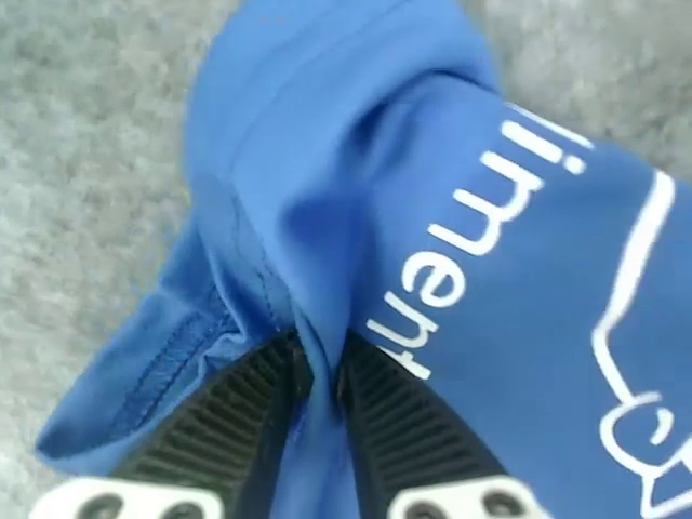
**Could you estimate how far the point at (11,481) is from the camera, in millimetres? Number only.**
138

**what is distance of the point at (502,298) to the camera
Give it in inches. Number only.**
4.3

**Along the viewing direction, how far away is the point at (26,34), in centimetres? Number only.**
9.4

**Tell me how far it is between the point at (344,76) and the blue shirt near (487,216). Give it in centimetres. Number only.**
4.1

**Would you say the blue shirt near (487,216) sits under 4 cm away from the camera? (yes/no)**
no

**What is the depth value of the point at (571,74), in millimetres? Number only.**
94

